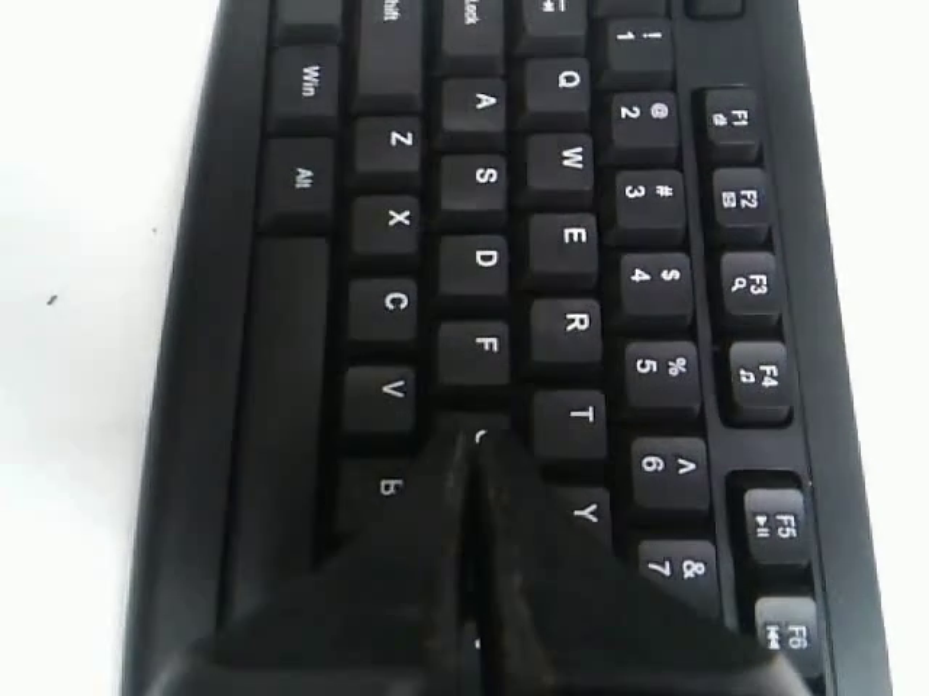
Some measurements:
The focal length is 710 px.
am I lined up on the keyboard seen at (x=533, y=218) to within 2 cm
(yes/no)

no

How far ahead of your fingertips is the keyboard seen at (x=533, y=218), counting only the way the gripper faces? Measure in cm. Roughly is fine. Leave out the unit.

5

